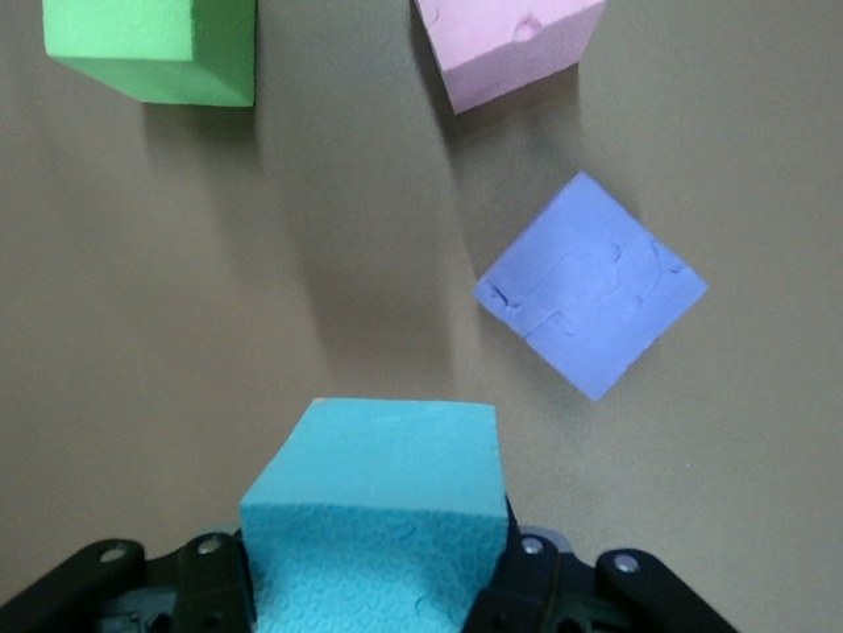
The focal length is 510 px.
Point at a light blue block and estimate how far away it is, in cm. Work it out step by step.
Position in the image: (586, 284)
Edge pixels: (526, 231), (650, 345)
Span in the image = √((650 − 526)² + (345 − 231)²) = 168 px
True span ≈ 6.2 cm
Depth = focal length × true span / span in the image = 510 × 6.2 / 168 = 18.8 cm
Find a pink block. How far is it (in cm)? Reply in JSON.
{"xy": [495, 46], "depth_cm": 17.8}
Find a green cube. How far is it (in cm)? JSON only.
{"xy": [162, 52], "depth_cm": 18.9}
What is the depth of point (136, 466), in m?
0.287
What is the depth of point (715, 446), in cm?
24.8
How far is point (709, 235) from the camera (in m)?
0.234
